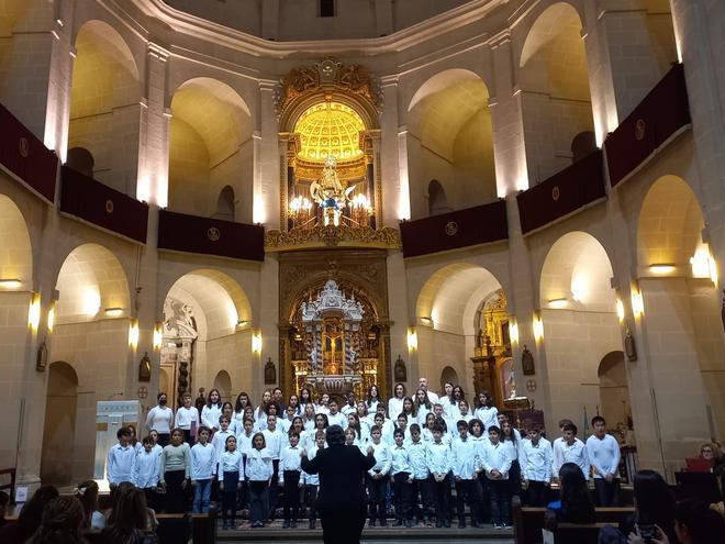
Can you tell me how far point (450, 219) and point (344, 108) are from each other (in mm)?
5808

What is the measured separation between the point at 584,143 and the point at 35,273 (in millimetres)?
16262

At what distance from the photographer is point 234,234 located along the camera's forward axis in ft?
65.5

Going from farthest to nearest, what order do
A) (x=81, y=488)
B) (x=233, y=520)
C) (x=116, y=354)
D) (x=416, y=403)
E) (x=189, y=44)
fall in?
1. (x=189, y=44)
2. (x=116, y=354)
3. (x=416, y=403)
4. (x=233, y=520)
5. (x=81, y=488)

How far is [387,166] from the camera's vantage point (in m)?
21.5

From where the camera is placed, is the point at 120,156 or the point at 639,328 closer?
the point at 639,328

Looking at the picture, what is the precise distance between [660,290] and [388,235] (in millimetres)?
8611

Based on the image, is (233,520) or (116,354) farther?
(116,354)

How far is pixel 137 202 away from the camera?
17.9 metres

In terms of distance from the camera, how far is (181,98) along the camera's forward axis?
874 inches

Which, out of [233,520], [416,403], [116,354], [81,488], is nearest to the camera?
[81,488]

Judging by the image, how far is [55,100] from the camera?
15577mm

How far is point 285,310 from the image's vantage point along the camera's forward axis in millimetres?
20207

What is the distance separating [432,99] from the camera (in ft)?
74.0

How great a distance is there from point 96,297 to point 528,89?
46.0ft

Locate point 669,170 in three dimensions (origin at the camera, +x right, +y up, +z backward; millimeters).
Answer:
(5881, 1939, -12760)

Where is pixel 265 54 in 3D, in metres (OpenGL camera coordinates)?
(-3.35, 7.48, -22.23)

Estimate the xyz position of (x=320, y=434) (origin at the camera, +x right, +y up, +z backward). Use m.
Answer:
(-0.72, -2.75, -10.96)

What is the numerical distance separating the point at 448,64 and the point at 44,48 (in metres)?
12.1

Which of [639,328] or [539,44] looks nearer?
[639,328]

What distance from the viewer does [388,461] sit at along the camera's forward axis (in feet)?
34.1

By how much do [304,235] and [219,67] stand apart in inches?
251

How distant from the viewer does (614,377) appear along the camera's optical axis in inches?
748
